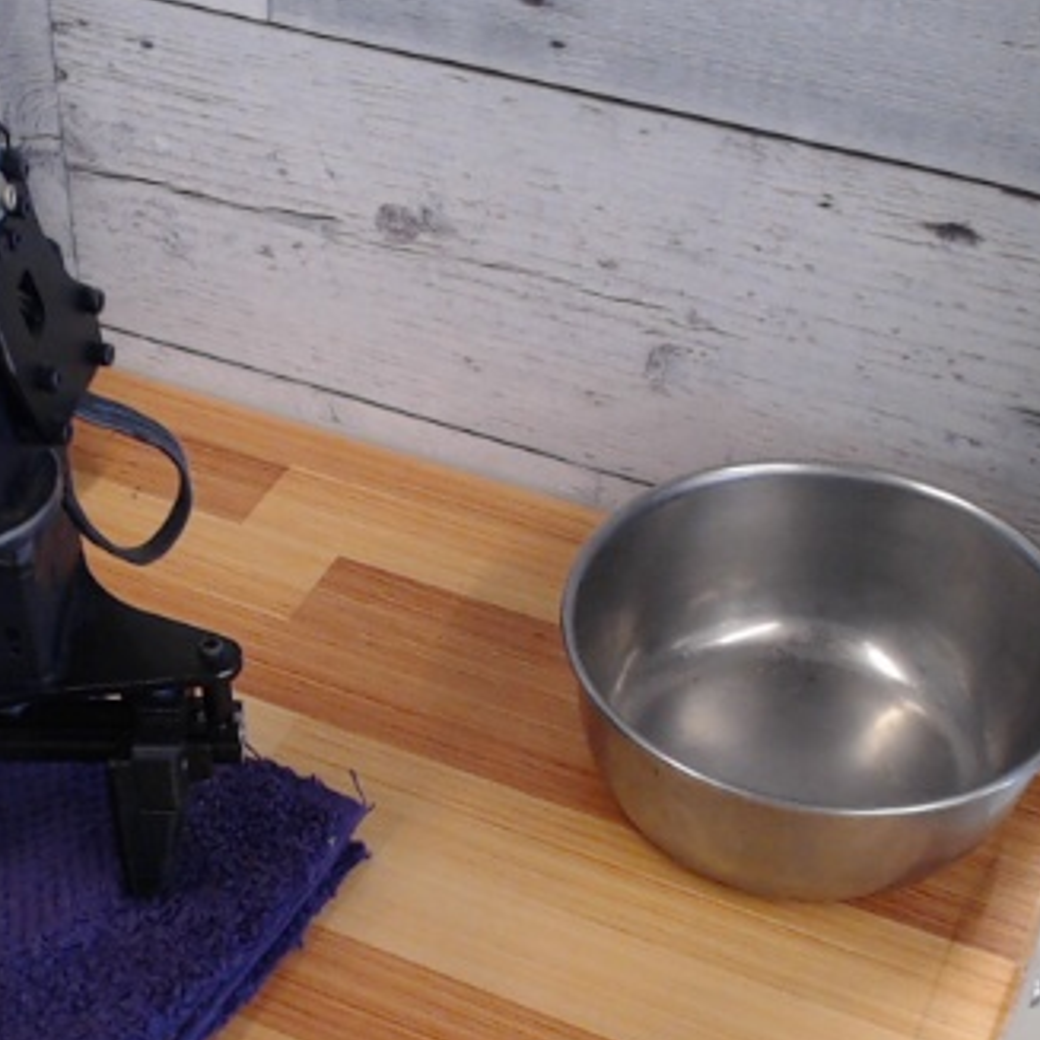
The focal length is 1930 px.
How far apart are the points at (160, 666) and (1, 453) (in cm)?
6.2
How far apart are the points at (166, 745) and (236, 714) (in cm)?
1.9
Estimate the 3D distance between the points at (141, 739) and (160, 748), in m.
0.005
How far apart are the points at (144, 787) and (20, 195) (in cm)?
13.0
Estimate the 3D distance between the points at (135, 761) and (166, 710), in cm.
1.3
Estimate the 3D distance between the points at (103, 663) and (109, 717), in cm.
1.8
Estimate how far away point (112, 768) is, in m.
0.409
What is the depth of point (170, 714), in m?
0.404
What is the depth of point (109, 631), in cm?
40.6
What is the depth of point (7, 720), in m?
0.414
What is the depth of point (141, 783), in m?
0.407
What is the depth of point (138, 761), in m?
0.403
